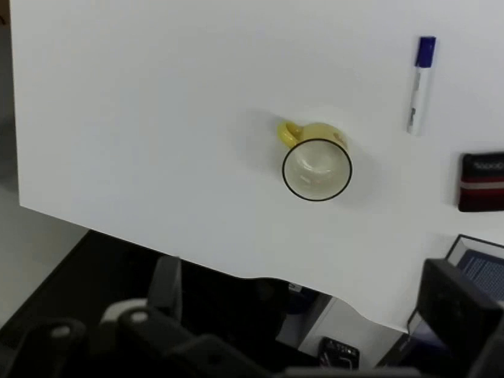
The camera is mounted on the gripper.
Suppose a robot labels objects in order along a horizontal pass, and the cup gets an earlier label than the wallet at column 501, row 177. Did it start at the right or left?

left

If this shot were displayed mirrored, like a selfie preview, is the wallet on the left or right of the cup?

left

